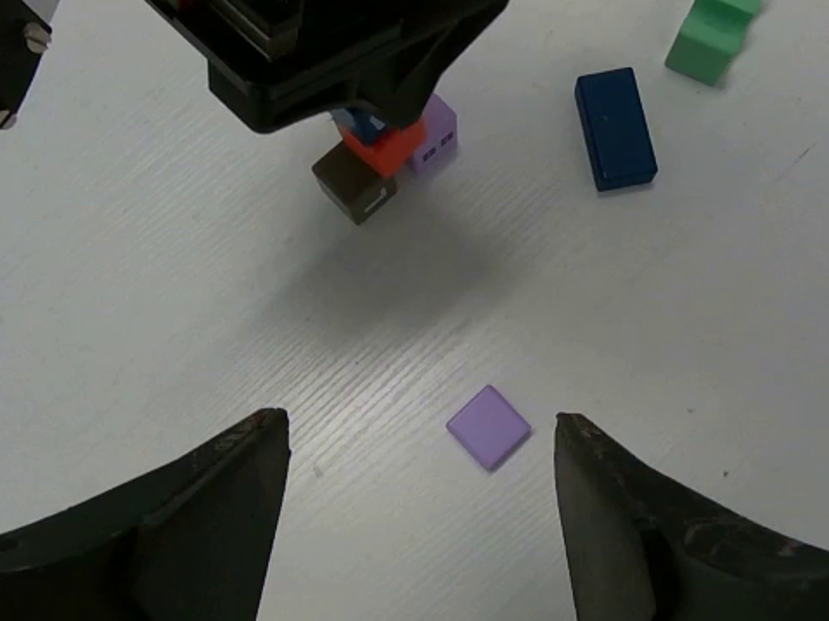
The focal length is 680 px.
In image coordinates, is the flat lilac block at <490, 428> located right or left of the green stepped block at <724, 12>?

left

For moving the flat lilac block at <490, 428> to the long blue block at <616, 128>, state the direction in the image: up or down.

up

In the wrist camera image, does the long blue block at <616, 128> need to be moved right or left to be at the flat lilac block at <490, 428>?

left

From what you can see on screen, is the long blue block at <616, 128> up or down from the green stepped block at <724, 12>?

down

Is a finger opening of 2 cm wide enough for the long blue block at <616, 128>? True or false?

false

